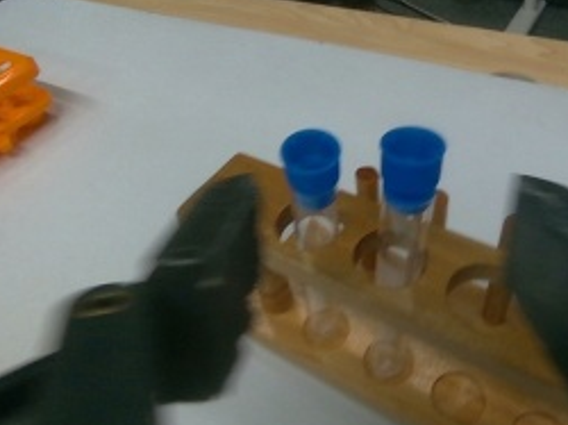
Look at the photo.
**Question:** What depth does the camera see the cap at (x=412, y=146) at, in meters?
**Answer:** 0.124 meters.

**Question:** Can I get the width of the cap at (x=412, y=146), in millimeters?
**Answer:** 14 millimeters.

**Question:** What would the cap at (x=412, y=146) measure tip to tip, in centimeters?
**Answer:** 2.2 centimeters.

